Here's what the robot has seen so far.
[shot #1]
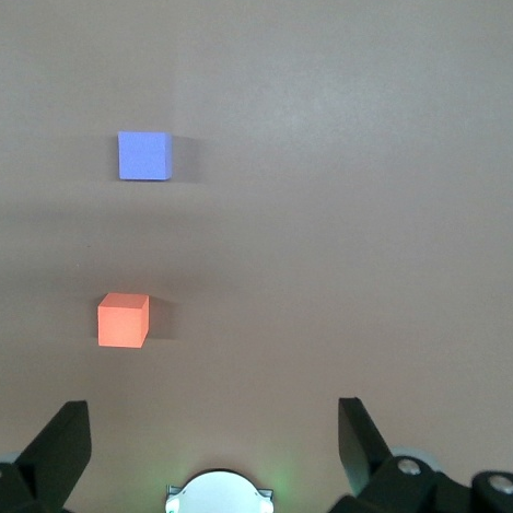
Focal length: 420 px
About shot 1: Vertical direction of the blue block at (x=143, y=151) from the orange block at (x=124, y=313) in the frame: up
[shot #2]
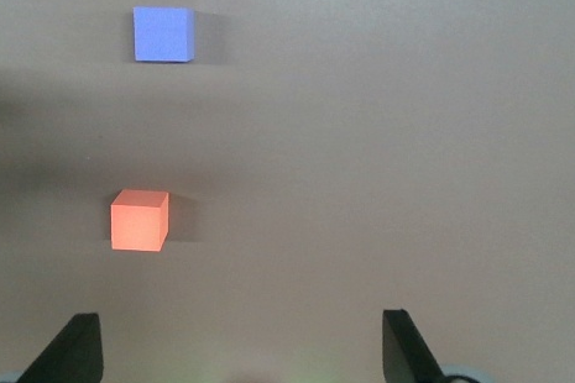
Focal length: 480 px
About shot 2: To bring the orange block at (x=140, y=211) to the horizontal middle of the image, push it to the right.
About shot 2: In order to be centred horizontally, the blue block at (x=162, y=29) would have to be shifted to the right.
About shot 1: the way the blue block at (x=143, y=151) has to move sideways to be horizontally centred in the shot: right.
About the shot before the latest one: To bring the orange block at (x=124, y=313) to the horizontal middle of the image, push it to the right.
